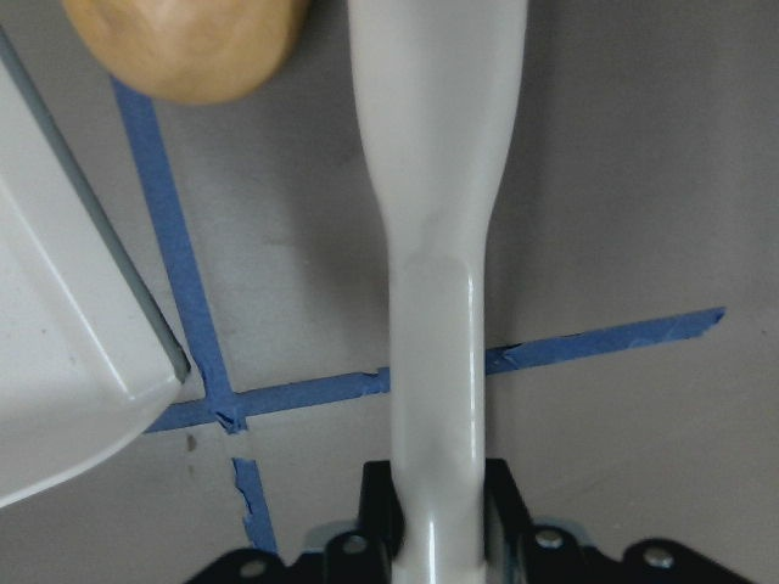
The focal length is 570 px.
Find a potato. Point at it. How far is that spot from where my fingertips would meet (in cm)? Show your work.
Where the fingertips would meet: at (433, 495), depth ~ 16.0 cm
Potato: at (185, 51), depth ~ 13.1 cm
Ahead = object depth - fingertip depth = 13.1 - 16.0 = -2.9 cm
Right of the fingertips ~ -6.0 cm
Down from the fingertips ~ -11.3 cm
Distance = sqrt(ahead**2 + right**2 + down**2) = sqrt((-2.9)**2 + (-6.0)**2 + (-11.3)**2) = 13.1 cm
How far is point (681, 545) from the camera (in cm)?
10.6
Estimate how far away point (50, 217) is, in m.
0.176
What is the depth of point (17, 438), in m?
0.194
